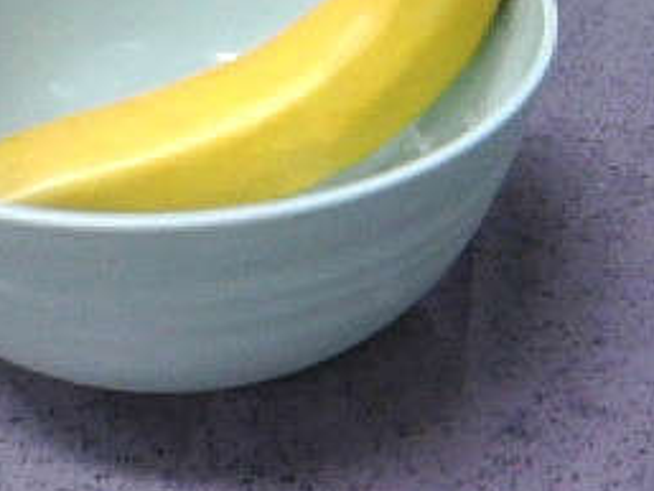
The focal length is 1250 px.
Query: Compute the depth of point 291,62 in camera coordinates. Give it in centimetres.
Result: 34.6 centimetres.
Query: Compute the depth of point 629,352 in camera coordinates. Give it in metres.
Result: 0.363 metres.
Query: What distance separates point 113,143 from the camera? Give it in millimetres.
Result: 346 millimetres.
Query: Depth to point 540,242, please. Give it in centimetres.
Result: 40.2 centimetres.
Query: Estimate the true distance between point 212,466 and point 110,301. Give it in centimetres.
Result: 7.3 centimetres.
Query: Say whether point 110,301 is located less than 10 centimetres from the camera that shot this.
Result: No.
